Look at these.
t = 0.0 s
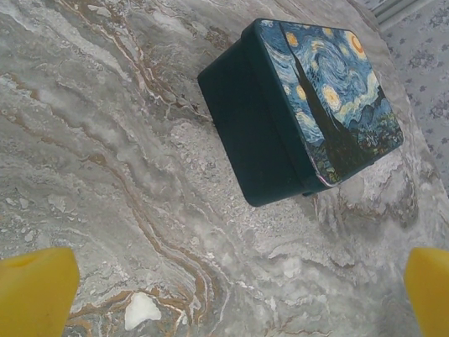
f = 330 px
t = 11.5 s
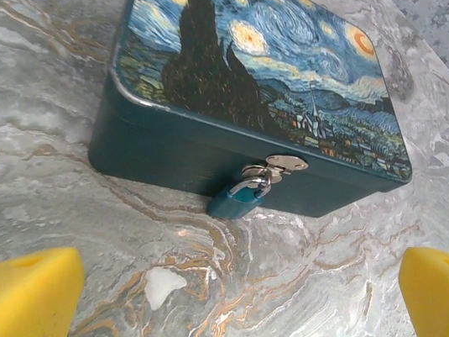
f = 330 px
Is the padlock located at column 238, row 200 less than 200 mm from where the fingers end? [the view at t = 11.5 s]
Yes.

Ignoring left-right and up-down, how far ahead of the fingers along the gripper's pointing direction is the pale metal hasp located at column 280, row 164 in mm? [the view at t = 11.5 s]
71

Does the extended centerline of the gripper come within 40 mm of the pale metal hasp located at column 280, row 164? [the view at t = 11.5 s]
Yes.

